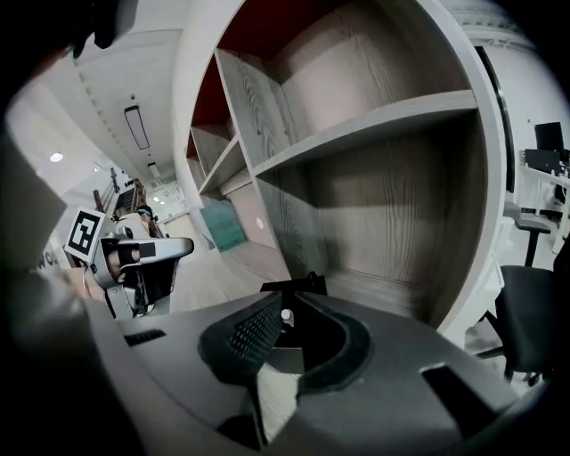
1. Is the spot at pixel <232, 178> less than 0.7 m from the camera? (yes/no)
yes
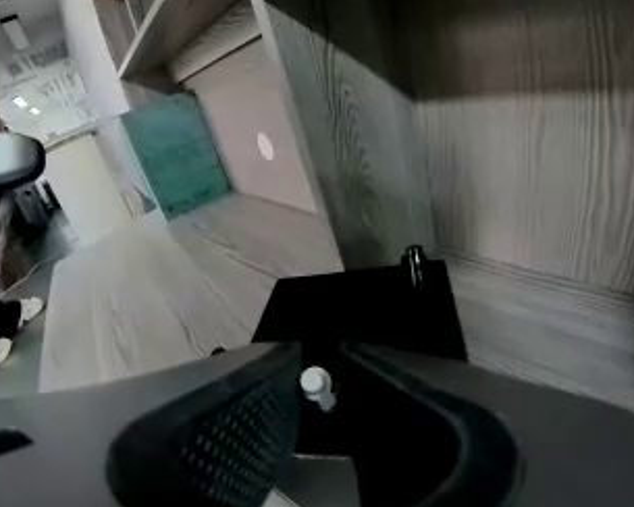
2. Is the spot at pixel <443, 7> less than 0.098 m from the camera? (yes/no)
no
